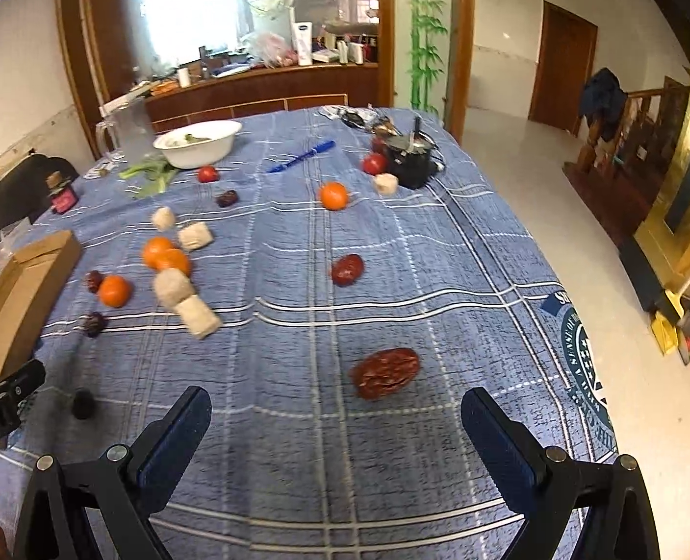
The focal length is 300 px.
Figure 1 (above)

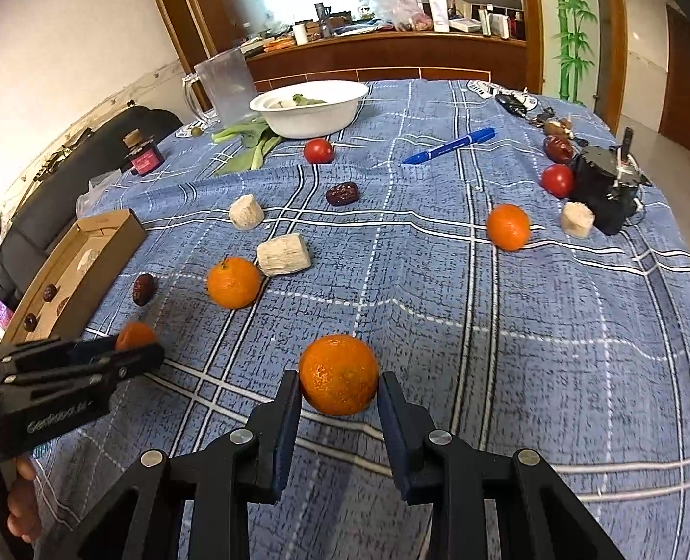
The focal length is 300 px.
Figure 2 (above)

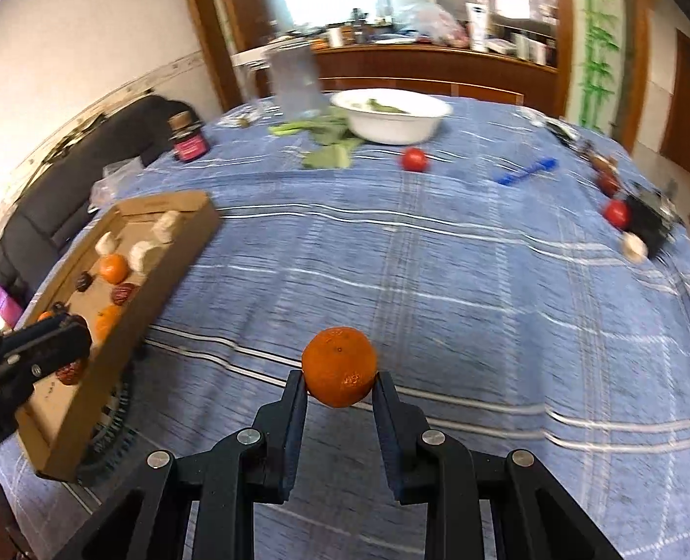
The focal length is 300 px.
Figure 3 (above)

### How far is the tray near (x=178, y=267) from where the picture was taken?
24.2cm

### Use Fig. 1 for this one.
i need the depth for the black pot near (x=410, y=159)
32.5cm

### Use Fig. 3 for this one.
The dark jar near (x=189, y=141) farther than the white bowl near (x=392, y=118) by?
11.5cm

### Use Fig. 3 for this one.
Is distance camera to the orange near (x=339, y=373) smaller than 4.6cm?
No

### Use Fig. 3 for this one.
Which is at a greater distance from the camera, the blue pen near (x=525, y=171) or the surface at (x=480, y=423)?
The blue pen near (x=525, y=171)

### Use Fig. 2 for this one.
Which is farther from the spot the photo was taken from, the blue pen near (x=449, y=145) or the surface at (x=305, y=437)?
The blue pen near (x=449, y=145)

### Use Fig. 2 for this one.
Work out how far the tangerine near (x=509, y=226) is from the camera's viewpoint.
17.2cm

